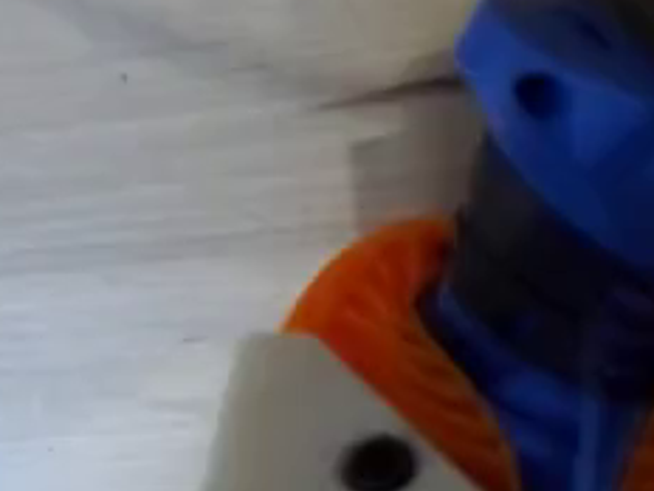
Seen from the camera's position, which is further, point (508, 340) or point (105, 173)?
point (105, 173)

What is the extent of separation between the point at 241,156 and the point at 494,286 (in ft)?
0.179

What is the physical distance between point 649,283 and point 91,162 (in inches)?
4.04

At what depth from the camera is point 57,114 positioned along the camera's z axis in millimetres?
193

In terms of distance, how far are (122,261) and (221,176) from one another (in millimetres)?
31

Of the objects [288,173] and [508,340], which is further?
[288,173]

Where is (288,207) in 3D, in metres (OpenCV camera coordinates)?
(-0.006, -0.007, 0.198)

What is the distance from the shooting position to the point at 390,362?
16.3cm

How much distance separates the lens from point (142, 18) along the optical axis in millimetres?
178

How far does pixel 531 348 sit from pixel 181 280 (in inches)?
3.10

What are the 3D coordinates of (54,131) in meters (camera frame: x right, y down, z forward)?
(-0.046, -0.020, 0.196)

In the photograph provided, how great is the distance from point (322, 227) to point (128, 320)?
0.162 ft

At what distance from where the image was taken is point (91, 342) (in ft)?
0.754

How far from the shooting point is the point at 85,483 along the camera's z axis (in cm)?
26.3

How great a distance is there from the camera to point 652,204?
15.5 centimetres

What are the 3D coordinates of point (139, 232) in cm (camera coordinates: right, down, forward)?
(-3.4, -0.3, 20.8)

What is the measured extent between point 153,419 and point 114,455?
0.056ft

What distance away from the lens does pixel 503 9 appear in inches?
6.31

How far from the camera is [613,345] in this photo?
16.1 centimetres

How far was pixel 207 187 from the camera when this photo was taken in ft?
0.651
